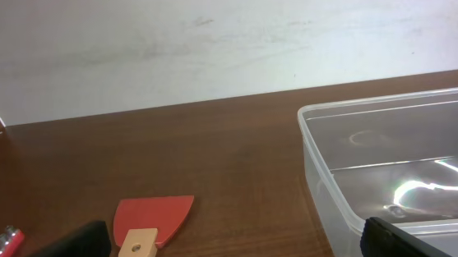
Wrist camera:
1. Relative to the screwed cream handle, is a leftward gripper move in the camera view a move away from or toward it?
Toward.
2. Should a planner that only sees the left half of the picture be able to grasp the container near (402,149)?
No.
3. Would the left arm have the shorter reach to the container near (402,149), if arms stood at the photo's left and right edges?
No.
